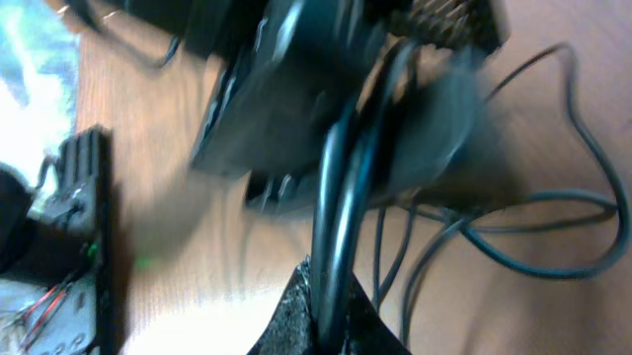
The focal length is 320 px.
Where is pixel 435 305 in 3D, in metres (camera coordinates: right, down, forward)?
(0.097, 0.102, 0.252)

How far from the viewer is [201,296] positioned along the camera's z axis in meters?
0.306

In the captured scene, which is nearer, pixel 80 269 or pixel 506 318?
pixel 506 318

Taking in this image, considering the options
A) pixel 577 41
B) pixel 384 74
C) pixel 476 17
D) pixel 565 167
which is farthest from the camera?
pixel 577 41

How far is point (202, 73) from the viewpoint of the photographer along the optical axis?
0.479 m

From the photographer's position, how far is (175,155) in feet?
1.337

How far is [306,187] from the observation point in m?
0.074

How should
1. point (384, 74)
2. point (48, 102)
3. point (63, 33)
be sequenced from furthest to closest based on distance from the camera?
point (48, 102) → point (63, 33) → point (384, 74)

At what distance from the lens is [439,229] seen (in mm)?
280

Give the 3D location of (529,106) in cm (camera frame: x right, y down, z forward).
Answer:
(21.6, -6.9, 31.6)

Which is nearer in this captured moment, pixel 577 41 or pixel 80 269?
pixel 80 269

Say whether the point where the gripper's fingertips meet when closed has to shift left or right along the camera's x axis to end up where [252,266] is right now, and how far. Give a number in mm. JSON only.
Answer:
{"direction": "left", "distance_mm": 58}

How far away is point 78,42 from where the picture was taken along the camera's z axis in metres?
0.679

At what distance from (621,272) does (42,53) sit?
97.2cm

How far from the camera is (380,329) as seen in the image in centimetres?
6.3

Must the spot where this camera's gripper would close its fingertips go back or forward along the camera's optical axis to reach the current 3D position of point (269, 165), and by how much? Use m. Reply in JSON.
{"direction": "back", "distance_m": 0.021}

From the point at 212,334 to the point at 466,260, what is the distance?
0.752ft

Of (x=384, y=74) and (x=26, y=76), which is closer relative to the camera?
(x=384, y=74)

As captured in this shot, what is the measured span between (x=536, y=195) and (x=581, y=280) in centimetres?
7.2

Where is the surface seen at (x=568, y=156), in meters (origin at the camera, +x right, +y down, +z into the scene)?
(0.228, -0.017, 0.283)

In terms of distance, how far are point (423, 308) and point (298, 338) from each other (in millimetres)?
225

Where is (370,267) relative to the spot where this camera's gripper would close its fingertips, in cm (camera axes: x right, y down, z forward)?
(5.1, 4.5, 18.4)

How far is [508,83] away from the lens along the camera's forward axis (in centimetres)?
33.6

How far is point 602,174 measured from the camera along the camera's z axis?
26.8 cm

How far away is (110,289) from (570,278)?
0.413 m

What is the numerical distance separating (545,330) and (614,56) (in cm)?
28.4

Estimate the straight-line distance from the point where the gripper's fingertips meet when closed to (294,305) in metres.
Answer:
0.023
